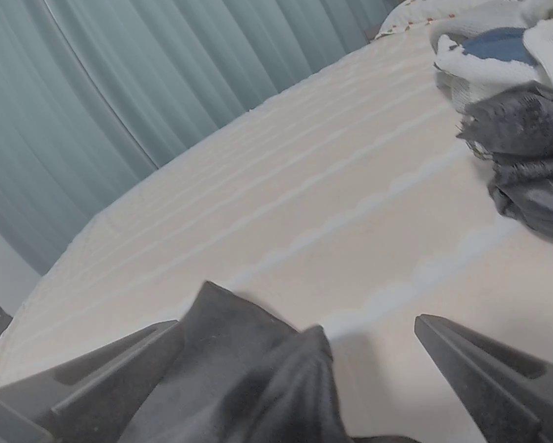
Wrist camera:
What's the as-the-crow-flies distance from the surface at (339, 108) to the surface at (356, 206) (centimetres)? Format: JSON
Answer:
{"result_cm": 26.4}
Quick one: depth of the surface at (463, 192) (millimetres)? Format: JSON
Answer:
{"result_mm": 138}
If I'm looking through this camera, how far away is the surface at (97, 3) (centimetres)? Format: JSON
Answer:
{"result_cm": 81.4}
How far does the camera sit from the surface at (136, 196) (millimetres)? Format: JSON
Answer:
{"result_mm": 806}
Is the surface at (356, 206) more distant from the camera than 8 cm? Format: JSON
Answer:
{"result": true}
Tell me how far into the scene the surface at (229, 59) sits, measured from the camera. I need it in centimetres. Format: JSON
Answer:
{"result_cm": 106.9}
